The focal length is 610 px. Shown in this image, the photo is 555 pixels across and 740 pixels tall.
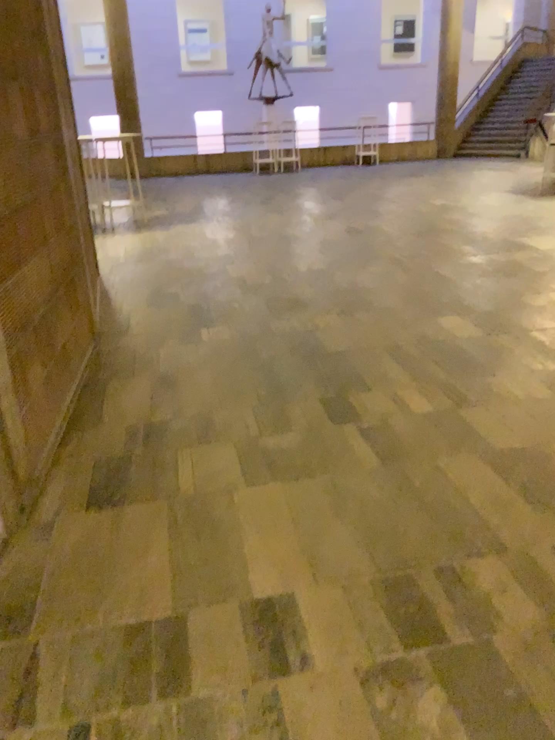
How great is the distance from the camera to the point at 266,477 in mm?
2559

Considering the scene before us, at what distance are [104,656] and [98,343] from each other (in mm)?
2668

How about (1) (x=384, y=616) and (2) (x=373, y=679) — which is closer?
(2) (x=373, y=679)

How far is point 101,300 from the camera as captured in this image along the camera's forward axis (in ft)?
16.1

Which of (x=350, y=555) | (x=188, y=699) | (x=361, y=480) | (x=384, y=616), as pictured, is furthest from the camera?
(x=361, y=480)

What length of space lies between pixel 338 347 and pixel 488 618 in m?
2.27

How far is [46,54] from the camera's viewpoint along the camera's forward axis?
137 inches

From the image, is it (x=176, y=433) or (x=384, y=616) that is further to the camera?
(x=176, y=433)

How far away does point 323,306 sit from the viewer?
15.2 feet

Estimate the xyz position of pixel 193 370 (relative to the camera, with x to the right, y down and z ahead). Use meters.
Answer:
(-0.49, 0.05, 3.65)

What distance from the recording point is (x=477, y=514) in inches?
88.1

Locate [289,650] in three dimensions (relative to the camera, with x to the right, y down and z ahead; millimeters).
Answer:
(36, 808, 1709)

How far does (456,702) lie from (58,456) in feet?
6.40

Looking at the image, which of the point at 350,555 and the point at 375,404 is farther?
the point at 375,404

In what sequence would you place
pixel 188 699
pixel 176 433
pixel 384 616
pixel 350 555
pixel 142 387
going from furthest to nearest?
pixel 142 387 → pixel 176 433 → pixel 350 555 → pixel 384 616 → pixel 188 699

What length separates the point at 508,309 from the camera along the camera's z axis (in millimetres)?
4453

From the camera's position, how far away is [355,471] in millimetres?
2564

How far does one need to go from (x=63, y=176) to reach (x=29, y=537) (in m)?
2.36

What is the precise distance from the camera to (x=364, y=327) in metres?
4.20

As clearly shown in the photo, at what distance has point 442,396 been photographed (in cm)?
318

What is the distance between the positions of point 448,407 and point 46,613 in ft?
6.66

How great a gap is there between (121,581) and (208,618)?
36 centimetres

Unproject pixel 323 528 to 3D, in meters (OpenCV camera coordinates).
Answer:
(0.17, 0.61, 2.21)
